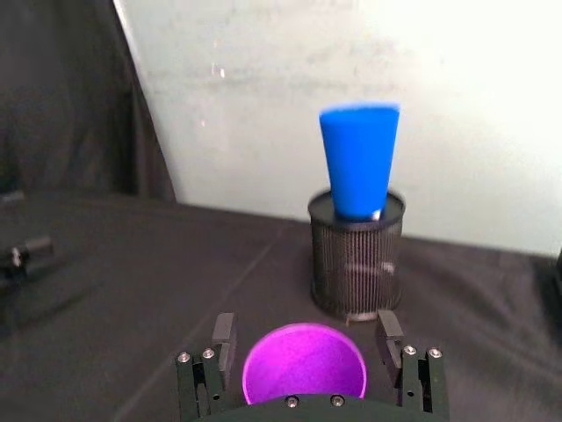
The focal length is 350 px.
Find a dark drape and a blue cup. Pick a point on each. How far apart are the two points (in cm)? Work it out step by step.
Dark drape: at (76, 129), depth ≈ 75.5 cm
Blue cup: at (357, 131), depth ≈ 25.0 cm
Offset across the image ≈ 51.8 cm
Depth offset = 75.5 − 25.0 = 50.5 cm
Distance = √(offset across the image² + depth offset²) = √(51.8² + 50.5²) = 72.3 cm
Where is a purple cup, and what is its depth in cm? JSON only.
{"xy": [305, 358], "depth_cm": 20.9}
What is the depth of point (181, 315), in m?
0.343
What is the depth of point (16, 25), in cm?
64.3
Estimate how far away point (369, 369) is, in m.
0.266
